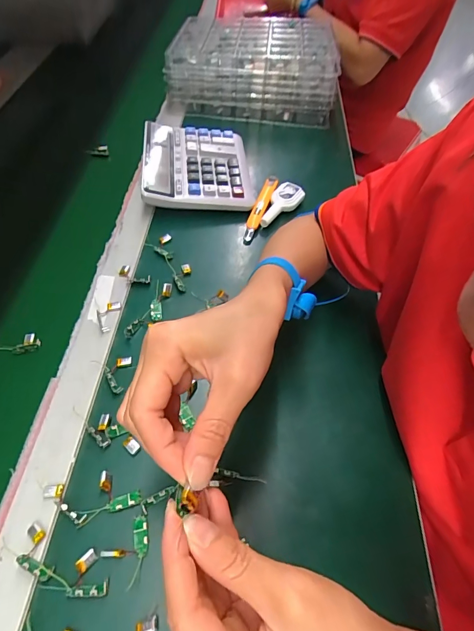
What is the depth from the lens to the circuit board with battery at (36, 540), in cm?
29.0
